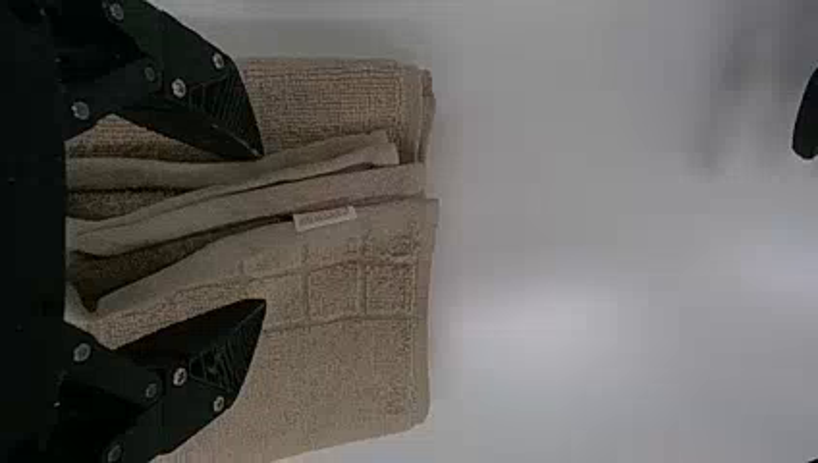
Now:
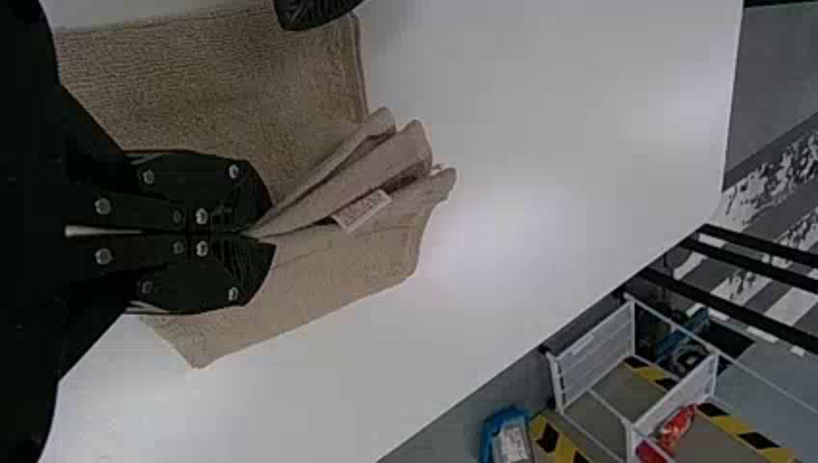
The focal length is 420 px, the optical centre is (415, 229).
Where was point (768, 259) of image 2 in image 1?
out of view
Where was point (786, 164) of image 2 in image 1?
out of view
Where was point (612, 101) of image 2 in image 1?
[730, 286]
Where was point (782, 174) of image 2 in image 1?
out of view
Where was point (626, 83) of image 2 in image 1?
[755, 270]
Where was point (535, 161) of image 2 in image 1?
[604, 333]
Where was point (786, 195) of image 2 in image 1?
out of view
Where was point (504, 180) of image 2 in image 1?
[555, 346]
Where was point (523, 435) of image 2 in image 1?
out of view
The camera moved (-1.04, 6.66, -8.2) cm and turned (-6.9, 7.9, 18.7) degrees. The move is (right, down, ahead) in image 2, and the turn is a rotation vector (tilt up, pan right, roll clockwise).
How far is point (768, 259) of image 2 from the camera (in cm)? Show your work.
Match in image 1: out of view, so can't triangulate
Depth by eye ≈ 289.3 cm
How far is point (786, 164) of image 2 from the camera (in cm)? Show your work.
Match in image 1: out of view, so can't triangulate
Depth by eye ≈ 261.7 cm
